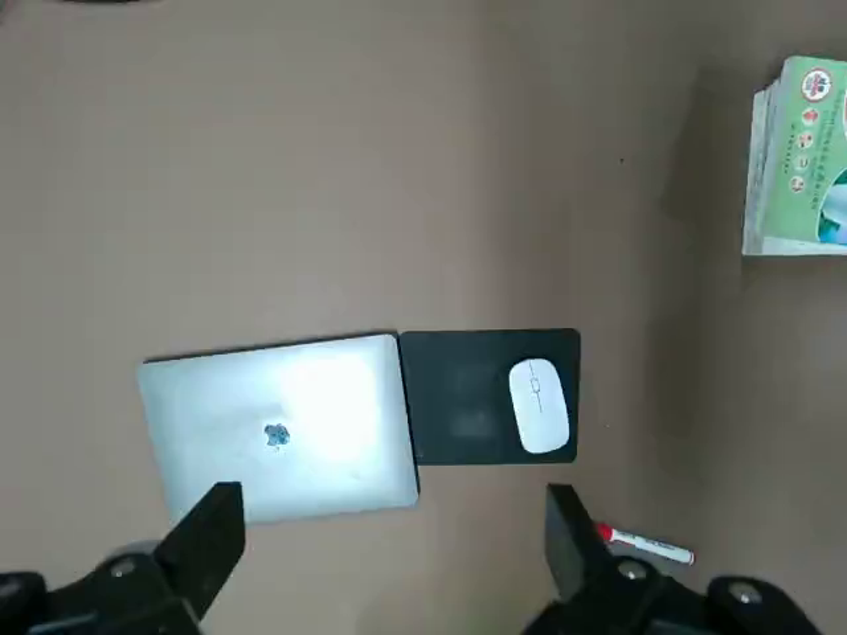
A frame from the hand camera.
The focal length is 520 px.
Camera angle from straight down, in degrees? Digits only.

9

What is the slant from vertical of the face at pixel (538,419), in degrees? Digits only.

85

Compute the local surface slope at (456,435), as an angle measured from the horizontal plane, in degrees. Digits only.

1

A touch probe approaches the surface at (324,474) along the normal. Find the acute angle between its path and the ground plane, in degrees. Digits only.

89

